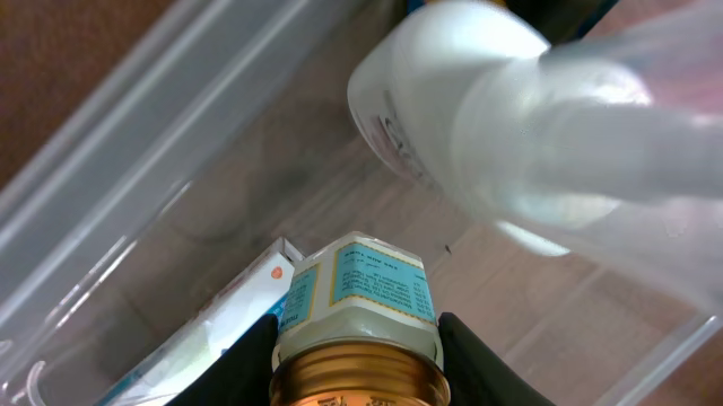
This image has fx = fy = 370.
Question: Range to the surface at (314, 376)? Report lengths in inches. Just the number.
Answer: 2.6

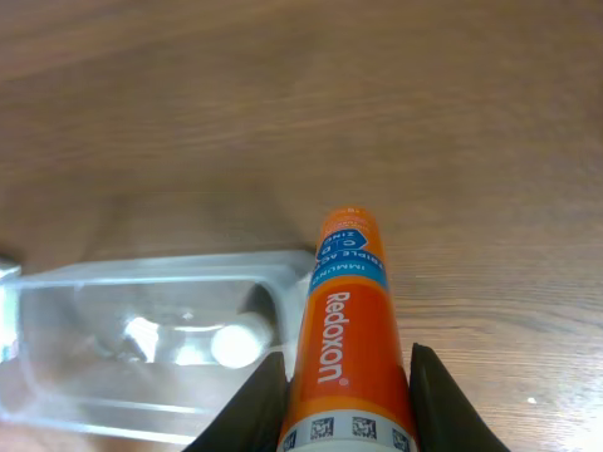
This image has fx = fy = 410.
Question: Range to the surface at (516, 333)? Report lengths in inches. Just the number.
Answer: 12.1

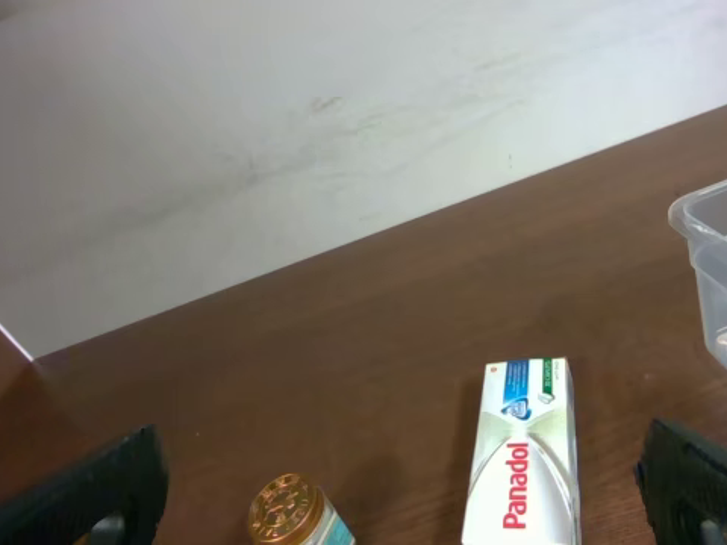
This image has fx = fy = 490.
Question: Range to the surface at (90, 510)? Report lengths in inches. Just the number.
Answer: 3.0

